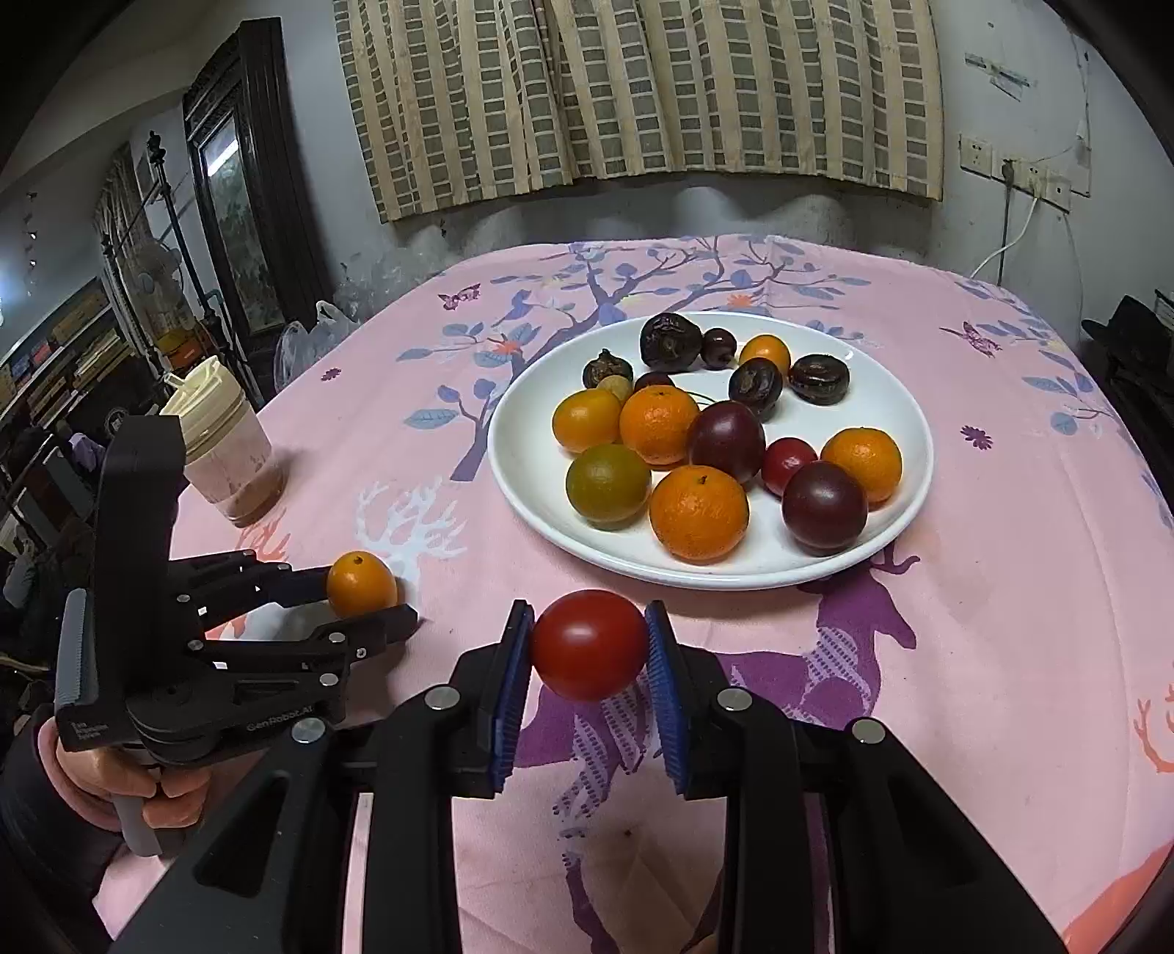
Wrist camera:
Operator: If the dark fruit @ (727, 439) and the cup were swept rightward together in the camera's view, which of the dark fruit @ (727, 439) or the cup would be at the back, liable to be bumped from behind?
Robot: The cup
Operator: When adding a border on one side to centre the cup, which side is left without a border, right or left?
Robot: Right
